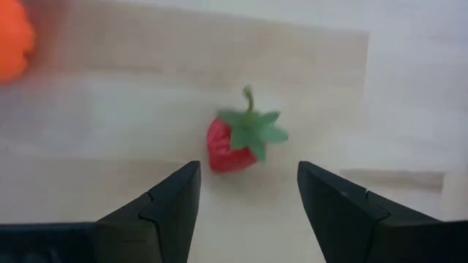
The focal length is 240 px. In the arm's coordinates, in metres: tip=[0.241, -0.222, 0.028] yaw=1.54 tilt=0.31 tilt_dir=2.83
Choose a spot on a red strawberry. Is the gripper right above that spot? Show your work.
Red strawberry: pixel (238, 142)
Going straight down, the gripper lands at: (250, 164)
Error right in the picture ≈ -0.007 m
Error up in the picture ≈ 0.012 m
Picture right, in the arm's axes = (cos(yaw), sin(yaw)) = (cos(1.54), sin(1.54)) = (0.031, 1.000)
Picture up, in the arm's axes = (-sin(yaw), cos(yaw)) = (-1.000, 0.031)
Move = error right · picture right + error up · picture up = -0.007 · (0.031, 1.000) + 0.012 · (-1.000, 0.031) = (-0.012, -0.007) m
New position = tip + move = (0.241, -0.222) + (-0.012, -0.007) = (0.229, -0.229) m
Length of the move = √((-0.012)² + (-0.007)²) = 0.014 m
Lined up (within 0.02 m)? 0.014 < 0.02, so yes
